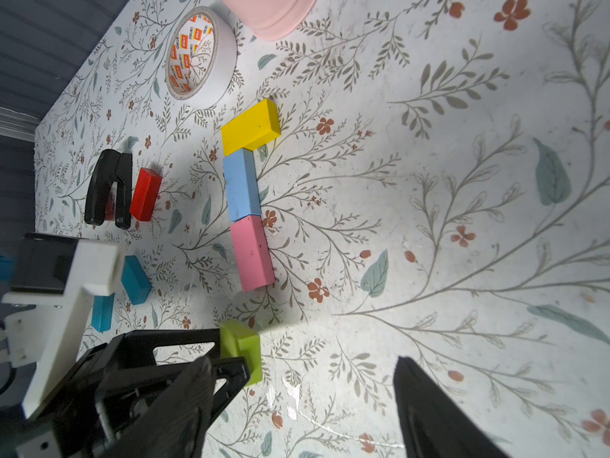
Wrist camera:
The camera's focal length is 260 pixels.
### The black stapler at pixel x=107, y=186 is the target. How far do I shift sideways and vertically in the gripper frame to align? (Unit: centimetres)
27.6 cm left, then 2.6 cm down

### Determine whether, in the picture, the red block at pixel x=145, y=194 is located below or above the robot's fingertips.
above

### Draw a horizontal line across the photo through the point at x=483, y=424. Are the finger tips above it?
yes

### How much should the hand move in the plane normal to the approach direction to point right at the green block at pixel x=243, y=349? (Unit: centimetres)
4.5 cm left, then 6.5 cm down

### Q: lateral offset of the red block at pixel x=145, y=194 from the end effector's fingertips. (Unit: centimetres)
20.9 cm left

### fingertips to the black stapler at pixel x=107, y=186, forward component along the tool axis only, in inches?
10.7 in

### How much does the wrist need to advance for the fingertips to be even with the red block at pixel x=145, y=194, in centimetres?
24.7 cm

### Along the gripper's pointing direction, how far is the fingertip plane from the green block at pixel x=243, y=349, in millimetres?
61 mm

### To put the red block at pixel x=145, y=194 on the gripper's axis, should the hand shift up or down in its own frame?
down

